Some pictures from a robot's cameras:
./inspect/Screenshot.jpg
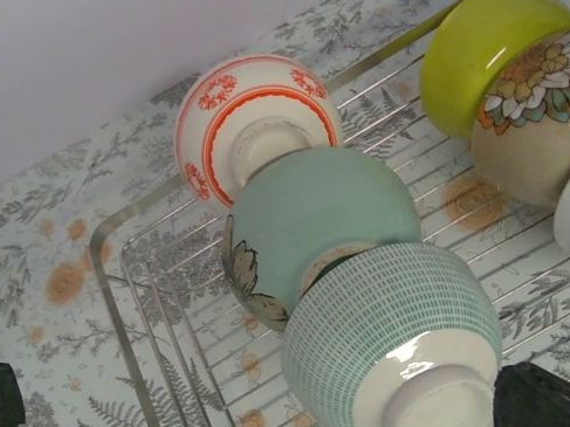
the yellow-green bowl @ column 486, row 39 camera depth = 32.4 cm
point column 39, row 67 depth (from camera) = 44.0 cm
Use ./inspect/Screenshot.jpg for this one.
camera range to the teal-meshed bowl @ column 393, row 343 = 21.8 cm
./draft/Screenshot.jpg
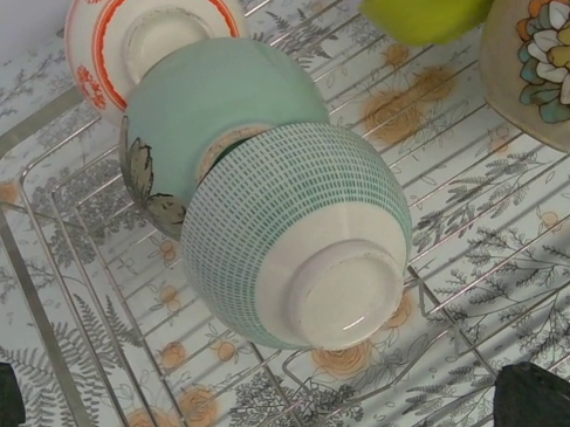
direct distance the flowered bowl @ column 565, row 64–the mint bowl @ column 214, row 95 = 16.4 cm
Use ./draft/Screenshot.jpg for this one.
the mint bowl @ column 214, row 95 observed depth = 23.4 cm
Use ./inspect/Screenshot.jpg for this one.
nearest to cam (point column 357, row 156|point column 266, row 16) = Point column 357, row 156
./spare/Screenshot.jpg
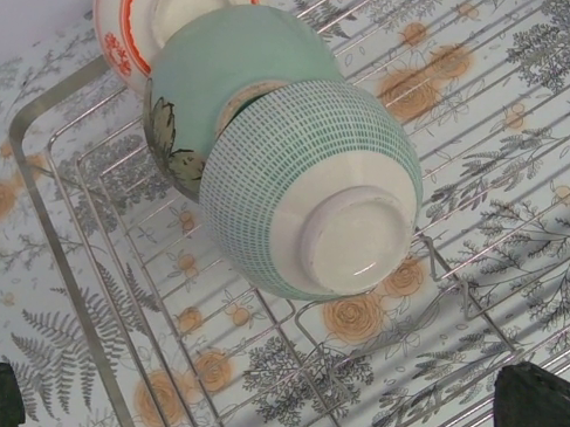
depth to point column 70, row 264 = 39.9 cm
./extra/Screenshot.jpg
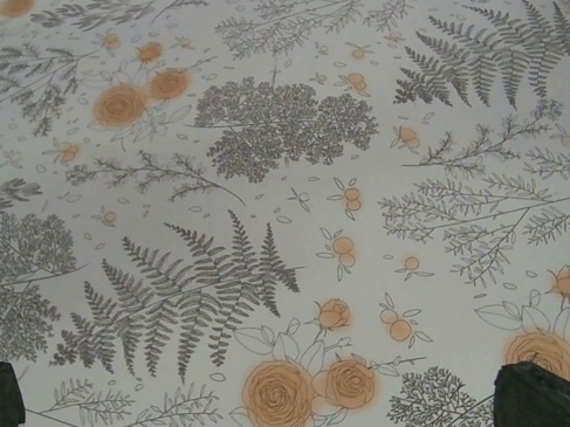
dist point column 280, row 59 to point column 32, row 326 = 26.0 cm
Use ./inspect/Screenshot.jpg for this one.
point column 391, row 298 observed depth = 22.4 cm
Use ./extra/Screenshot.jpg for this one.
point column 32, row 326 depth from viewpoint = 30.5 cm
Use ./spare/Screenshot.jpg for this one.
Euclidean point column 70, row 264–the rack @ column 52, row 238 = 3.3 cm
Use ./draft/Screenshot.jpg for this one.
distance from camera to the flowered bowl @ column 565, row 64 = 24.5 cm
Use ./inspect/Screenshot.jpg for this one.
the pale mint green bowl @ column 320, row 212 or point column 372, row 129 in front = The pale mint green bowl @ column 320, row 212
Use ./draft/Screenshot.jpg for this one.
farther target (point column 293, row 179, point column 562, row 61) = Point column 562, row 61
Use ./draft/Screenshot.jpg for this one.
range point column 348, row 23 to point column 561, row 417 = 39.5 cm
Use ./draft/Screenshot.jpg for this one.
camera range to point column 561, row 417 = 7.7 cm
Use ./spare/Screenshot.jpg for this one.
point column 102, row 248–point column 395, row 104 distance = 25.7 cm
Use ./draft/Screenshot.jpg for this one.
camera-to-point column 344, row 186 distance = 20.5 cm
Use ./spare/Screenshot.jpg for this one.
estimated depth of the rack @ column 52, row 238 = 41.1 cm
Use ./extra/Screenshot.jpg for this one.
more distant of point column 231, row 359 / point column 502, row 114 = Point column 502, row 114
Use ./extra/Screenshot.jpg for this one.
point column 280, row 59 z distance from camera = 39.1 cm
